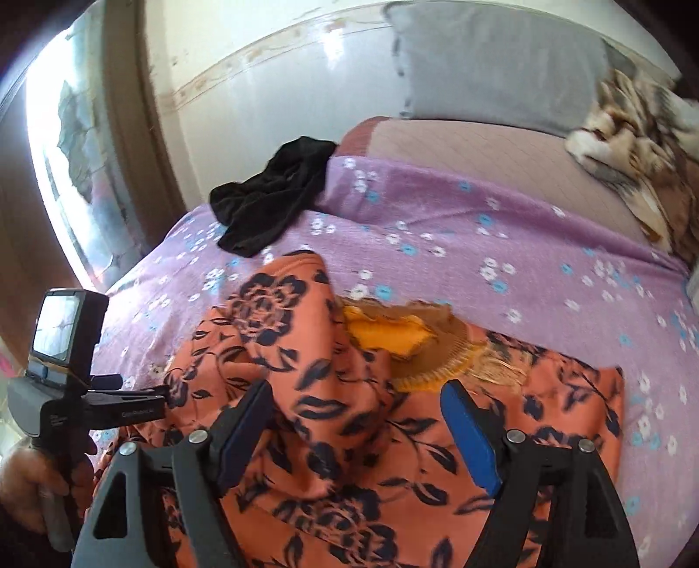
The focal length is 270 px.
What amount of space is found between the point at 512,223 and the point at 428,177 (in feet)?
0.536

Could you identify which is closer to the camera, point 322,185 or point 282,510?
point 282,510

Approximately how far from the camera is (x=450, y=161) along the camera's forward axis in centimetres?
39.7

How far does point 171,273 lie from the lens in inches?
18.41

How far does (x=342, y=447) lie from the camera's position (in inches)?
6.05

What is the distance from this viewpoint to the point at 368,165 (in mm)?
444

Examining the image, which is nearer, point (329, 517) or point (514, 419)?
point (329, 517)

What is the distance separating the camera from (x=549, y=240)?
1.132 ft

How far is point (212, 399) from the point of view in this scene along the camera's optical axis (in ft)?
0.636

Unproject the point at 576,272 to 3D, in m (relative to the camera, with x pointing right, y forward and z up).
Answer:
(0.341, 0.307, 0.055)

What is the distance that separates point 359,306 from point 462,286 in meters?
0.138

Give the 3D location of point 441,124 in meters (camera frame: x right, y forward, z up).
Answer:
(0.176, 0.430, 0.371)

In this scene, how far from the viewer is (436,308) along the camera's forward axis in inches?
10.87

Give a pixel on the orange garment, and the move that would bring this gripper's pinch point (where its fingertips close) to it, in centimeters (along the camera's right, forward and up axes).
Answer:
[350,437], offset (-0.4, 2.9, -4.6)

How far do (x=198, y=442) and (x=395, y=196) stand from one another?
0.476 metres

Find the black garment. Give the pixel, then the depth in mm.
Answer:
[270,197], 495 mm

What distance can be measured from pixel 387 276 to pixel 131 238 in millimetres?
1059

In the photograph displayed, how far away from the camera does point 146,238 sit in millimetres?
846

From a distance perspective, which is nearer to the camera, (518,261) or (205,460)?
(205,460)
